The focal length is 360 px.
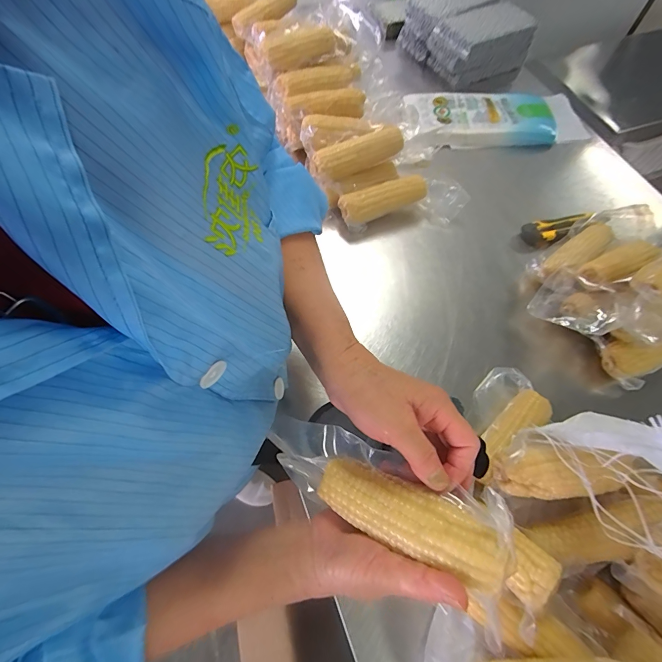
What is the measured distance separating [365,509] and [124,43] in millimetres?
303

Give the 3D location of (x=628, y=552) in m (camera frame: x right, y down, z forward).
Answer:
(0.285, 0.212, 0.347)

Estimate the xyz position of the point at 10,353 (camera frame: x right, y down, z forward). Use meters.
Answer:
(-0.105, 0.007, 0.119)

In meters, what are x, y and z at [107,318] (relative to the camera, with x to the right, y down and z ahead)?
(-0.085, -0.005, 0.137)

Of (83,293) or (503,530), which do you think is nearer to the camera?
(83,293)

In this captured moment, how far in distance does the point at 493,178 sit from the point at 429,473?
62.9cm

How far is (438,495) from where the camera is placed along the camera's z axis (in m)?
0.261

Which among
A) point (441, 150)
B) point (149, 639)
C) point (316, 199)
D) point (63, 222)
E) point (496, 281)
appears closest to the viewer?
point (63, 222)

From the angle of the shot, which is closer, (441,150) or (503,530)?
(503,530)

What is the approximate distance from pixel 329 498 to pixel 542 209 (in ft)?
2.064

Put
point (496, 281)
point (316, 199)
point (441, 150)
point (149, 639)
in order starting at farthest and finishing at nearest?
point (441, 150)
point (496, 281)
point (316, 199)
point (149, 639)

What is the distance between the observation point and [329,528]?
0.294 metres

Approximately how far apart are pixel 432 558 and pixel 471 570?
25 mm

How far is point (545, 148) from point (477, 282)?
0.378 metres

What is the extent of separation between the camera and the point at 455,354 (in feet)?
1.719

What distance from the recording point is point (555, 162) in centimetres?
72.8

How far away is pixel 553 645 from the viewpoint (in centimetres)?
33.9

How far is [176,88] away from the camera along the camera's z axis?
18.1 centimetres

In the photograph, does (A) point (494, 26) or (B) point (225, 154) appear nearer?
(B) point (225, 154)

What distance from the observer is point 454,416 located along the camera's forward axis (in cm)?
26.9

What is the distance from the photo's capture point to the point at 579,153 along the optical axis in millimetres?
725

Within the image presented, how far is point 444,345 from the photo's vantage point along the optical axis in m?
0.530

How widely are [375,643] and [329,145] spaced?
66.1 centimetres
